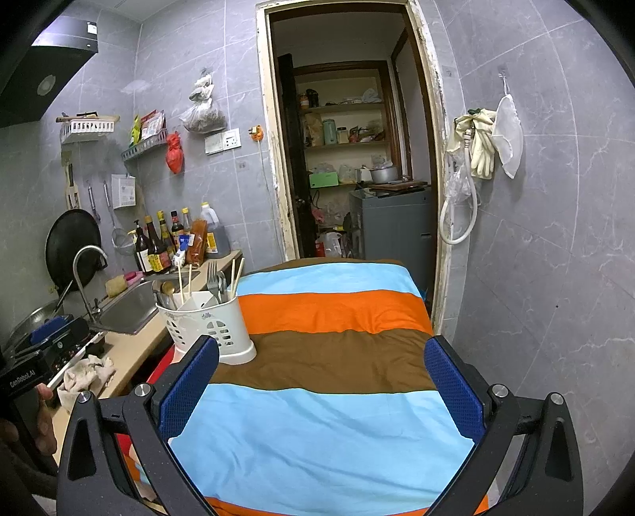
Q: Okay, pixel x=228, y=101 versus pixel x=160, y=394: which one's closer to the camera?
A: pixel x=160, y=394
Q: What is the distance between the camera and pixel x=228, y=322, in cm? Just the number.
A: 39.1
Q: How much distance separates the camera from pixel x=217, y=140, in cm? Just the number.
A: 89.0
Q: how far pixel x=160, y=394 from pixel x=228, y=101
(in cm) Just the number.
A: 113.0
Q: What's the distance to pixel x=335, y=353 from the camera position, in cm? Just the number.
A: 41.4
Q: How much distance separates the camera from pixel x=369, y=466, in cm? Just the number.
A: 20.8
